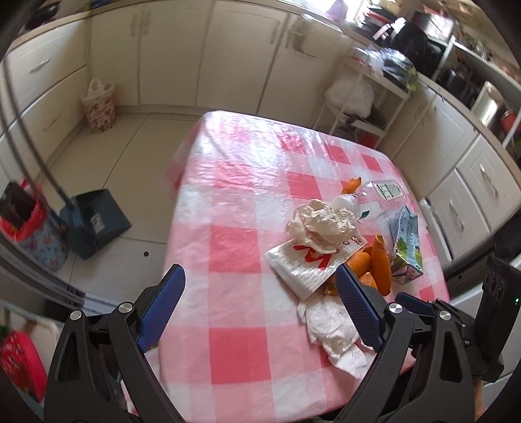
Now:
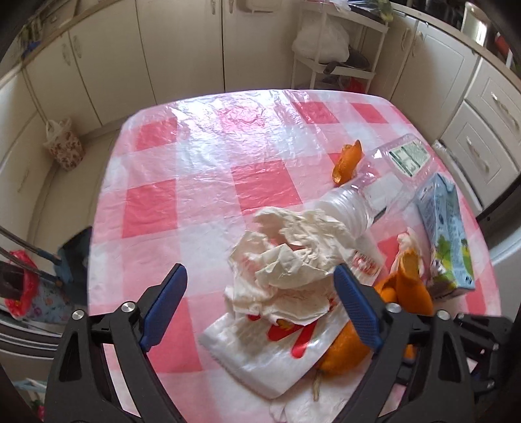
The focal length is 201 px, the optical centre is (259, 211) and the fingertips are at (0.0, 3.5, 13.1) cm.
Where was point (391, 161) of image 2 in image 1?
[376, 190]
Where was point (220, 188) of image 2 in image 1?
[279, 180]
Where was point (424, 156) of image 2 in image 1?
[398, 193]
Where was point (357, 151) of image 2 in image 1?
[358, 182]
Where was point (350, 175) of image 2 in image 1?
[352, 192]
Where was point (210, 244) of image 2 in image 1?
[273, 206]
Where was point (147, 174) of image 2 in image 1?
[231, 156]
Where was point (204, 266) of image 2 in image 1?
[268, 216]
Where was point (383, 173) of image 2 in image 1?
[371, 200]
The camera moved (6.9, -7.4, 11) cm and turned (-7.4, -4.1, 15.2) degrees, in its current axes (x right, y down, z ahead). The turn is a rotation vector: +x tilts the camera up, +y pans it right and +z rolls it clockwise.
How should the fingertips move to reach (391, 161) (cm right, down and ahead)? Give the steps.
In image 1: (376, 190)
Lens distortion: too large to triangulate
Estimated depth ≈ 13.6 cm
Right of the camera ≈ 10.9 cm
Down from the camera ≈ -4.1 cm
From the fingertips = (right, down, depth) - fingertips = (10.9, -4.1, 13.6) - (0.0, 3.5, 13.1) = (10.9, -7.6, 0.5) cm
Would closing now pinch that exact spot? no
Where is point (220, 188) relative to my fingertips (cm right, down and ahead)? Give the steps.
In image 1: (279, 180)
Lens distortion: small
With the camera's turn undone = (279, 180) rotated by (7.4, 4.1, -15.2) degrees = (282, 146)
Parallax in x = 282 - 220 = 62 px
Pixels from centre = 282 - 259 = 23 px
Depth = (focal length * move right - pixels from centre * move ahead) / parallax = (201 * 6.9 - 23 * 11) / 62 = (1386.9 - 253) / 62 = 1133.9 / 62 = 18.3 cm
Right of the camera = (x - centre x) * depth / focal length = (220 - 259) * 18.3 / 201 = -3.6 cm
Down from the camera = (y - centre y) * depth / focal length = (188 - 211) * 18.3 / 201 = -2.1 cm
From the fingertips = (right, down, depth) - fingertips = (-3.6, -2.1, 18.3) - (0.0, 3.5, 13.1) = (-3.6, -5.6, 5.2) cm
Would closing now pinch that exact spot? no
